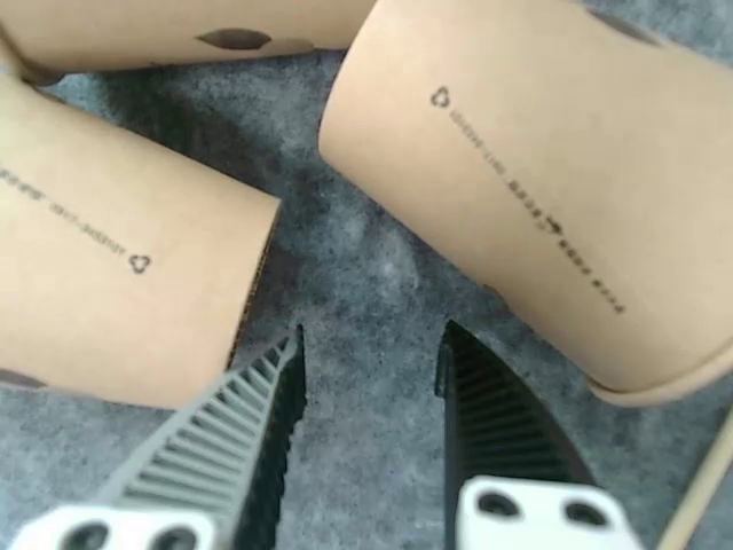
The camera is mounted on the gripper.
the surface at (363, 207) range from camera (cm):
15
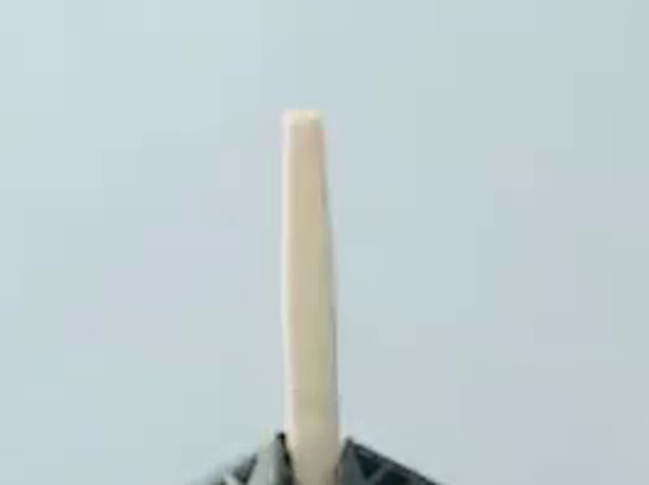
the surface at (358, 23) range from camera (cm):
44
